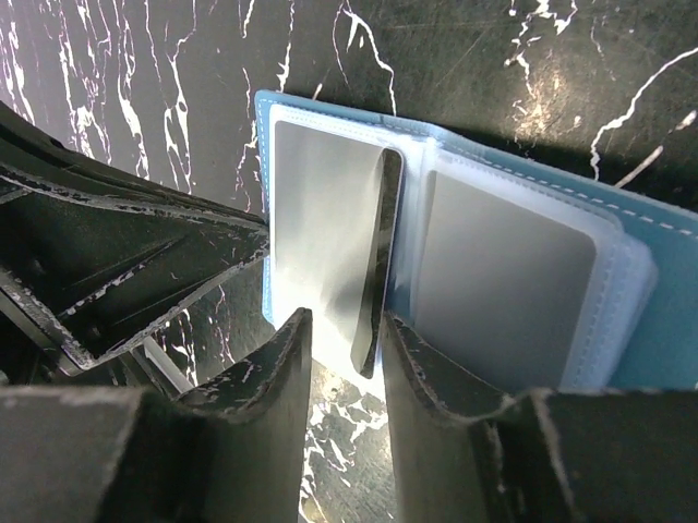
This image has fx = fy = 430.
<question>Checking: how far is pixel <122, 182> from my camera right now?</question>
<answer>I'd say 151 mm.</answer>
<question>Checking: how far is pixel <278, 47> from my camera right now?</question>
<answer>I'd say 153 mm.</answer>
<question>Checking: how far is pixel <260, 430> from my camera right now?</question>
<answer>I'd say 61 mm.</answer>
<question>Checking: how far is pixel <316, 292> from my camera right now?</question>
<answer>I'd say 165 mm.</answer>
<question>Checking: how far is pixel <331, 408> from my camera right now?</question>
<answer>I'd say 199 mm.</answer>
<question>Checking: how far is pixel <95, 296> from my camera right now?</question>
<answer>I'd say 149 mm.</answer>
